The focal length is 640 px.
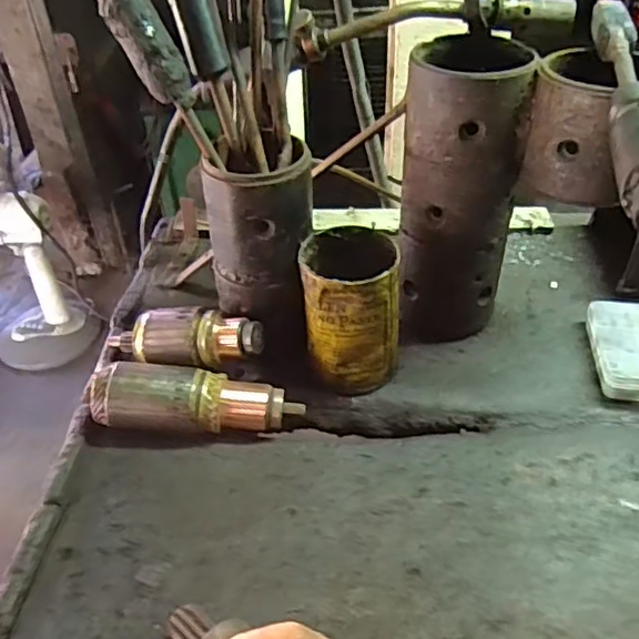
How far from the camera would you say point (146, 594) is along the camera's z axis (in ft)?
1.347

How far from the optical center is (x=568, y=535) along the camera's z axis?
0.434m

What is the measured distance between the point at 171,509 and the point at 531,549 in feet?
0.807

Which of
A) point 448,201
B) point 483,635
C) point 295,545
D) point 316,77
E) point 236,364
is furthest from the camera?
point 316,77

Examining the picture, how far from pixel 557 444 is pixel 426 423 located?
9.8 centimetres

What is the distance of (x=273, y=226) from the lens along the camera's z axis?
1.515 feet

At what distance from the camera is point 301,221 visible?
469 mm

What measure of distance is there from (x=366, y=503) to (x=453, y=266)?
196mm

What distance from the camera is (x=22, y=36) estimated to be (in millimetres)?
1677

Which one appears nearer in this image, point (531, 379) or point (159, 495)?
point (159, 495)

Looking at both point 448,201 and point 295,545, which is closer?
point 295,545

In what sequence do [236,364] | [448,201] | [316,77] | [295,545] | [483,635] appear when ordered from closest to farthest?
[483,635] < [295,545] < [448,201] < [236,364] < [316,77]

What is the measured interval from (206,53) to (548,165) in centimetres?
24.6

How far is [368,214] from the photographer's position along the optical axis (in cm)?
69.1

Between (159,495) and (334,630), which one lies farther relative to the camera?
(159,495)

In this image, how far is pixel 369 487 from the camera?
1.525 feet

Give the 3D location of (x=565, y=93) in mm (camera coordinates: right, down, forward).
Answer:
(156, -143, 405)

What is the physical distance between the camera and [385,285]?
46.1 cm

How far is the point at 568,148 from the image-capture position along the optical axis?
42.2 centimetres

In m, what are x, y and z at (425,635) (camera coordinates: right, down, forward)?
(0.063, 0.189, 0.391)

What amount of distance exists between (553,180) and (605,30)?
0.334ft

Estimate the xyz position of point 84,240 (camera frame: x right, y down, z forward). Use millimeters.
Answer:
(-783, -265, 2131)

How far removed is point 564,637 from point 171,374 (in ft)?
1.015
